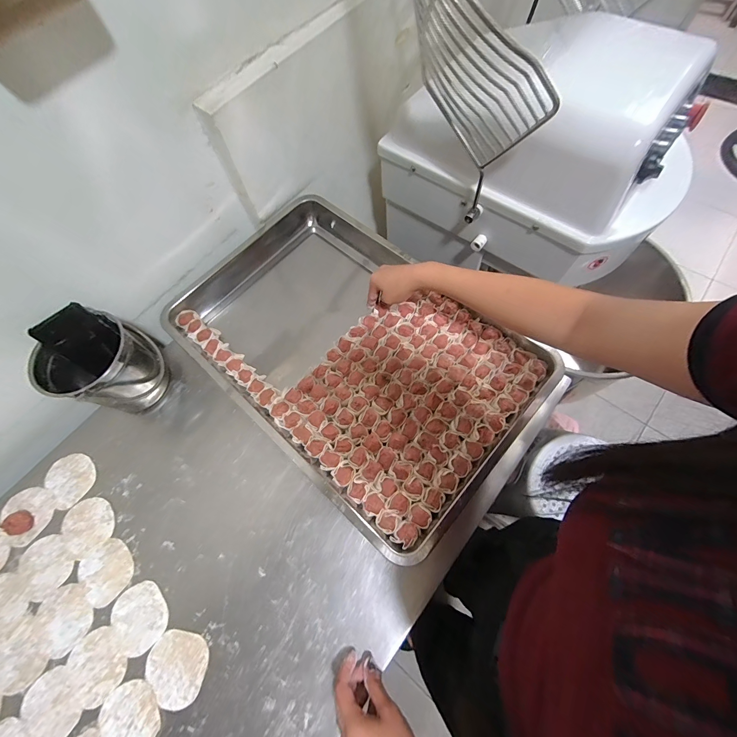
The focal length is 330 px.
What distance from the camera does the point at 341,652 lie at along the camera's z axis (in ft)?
1.408

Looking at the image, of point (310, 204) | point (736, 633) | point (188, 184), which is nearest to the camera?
point (736, 633)

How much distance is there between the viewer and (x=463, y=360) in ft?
1.736

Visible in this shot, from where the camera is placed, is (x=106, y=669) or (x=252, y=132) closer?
(x=106, y=669)

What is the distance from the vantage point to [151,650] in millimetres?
442

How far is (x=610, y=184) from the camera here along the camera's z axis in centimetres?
49.6

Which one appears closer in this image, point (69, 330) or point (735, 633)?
point (735, 633)

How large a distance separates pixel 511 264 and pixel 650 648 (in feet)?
2.175

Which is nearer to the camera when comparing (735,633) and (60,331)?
(735,633)

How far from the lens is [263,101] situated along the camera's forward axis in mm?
534

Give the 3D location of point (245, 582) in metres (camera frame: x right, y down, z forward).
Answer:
(-0.172, 0.299, 0.465)

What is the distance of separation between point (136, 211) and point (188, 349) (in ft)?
0.719

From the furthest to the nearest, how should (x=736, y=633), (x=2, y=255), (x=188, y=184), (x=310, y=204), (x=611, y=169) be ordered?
(x=310, y=204), (x=188, y=184), (x=611, y=169), (x=2, y=255), (x=736, y=633)

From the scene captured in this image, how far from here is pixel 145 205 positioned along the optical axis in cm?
51.0

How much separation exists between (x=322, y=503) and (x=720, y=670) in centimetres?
43.6

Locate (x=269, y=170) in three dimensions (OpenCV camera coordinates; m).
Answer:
(-0.180, -0.360, 0.605)

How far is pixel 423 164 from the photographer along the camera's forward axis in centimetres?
64.1

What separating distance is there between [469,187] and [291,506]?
0.630m

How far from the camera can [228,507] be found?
0.500 metres

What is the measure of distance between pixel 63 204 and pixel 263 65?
1.154ft

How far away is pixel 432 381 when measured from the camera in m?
0.529

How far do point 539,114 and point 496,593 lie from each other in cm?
66.7

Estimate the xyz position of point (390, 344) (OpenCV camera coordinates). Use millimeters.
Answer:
(37, -40, 557)
